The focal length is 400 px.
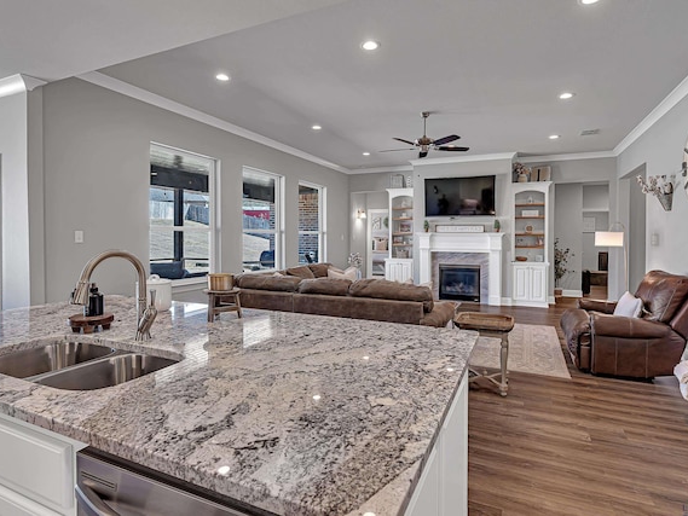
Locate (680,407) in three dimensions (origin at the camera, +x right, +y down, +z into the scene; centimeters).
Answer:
(253, 113, 295)

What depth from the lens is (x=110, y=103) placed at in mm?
4251

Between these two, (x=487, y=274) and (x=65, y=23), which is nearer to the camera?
(x=65, y=23)

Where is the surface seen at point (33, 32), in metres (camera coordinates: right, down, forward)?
(-2.12, -1.54, 2.77)

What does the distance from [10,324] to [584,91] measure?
530 cm

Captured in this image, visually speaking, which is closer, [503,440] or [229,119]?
[503,440]

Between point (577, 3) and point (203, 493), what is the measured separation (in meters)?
3.47

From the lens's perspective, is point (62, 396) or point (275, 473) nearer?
point (275, 473)

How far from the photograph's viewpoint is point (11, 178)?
12.0 feet

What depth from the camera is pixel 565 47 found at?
11.0ft

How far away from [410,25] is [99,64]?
248 centimetres

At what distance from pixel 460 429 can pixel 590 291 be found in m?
9.36

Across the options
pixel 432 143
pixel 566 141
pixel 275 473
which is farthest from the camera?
pixel 566 141

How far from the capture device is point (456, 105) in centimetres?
483

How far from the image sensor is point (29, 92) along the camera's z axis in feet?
11.7

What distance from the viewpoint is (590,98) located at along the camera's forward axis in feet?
14.9

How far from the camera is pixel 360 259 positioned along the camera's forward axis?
969 cm

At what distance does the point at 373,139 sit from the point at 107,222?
4110 mm

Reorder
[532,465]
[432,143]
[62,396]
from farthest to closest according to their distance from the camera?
[432,143], [532,465], [62,396]

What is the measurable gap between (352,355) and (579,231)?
8.85 metres

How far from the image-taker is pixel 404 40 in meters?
3.26

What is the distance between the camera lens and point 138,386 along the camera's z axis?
109 centimetres

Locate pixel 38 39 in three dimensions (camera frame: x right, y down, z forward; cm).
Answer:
(-215, -154, 286)
